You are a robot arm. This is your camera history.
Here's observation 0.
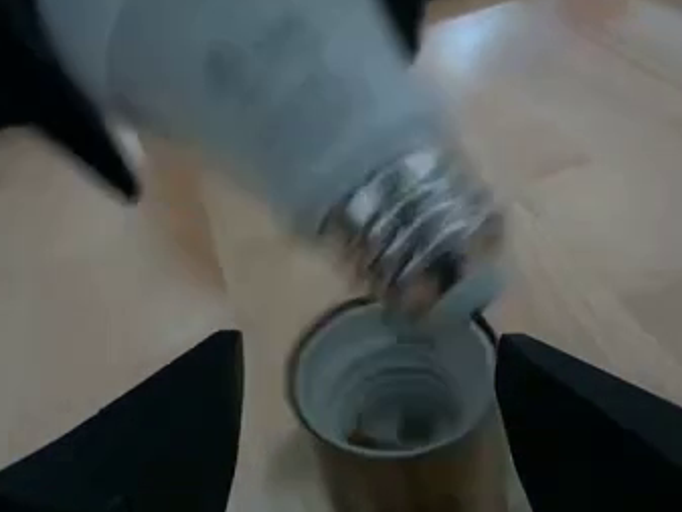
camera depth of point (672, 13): 40.2 centimetres
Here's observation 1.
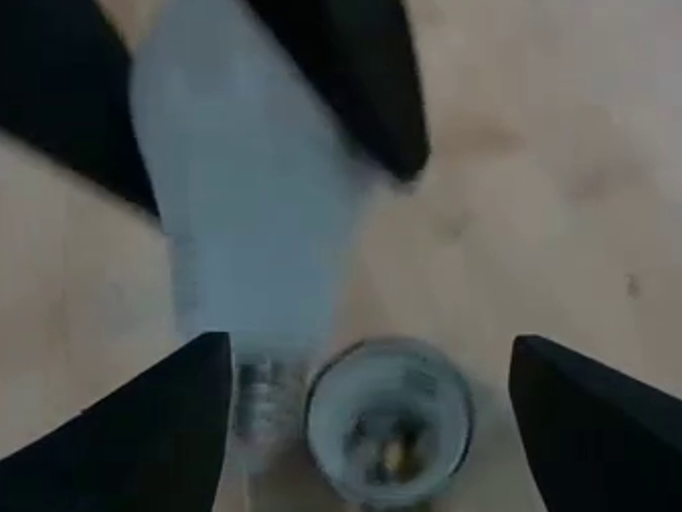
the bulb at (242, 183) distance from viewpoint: 11.4 centimetres
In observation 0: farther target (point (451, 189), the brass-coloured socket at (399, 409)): the brass-coloured socket at (399, 409)
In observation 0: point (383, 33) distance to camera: 11.1 centimetres
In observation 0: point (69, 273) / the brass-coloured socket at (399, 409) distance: 22.2 centimetres
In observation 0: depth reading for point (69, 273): 30.3 centimetres
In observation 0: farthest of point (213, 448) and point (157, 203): point (157, 203)
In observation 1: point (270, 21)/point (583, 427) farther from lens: point (270, 21)
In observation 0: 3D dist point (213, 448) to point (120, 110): 6.4 centimetres
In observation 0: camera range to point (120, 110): 11.5 centimetres
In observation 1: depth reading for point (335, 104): 11.1 centimetres
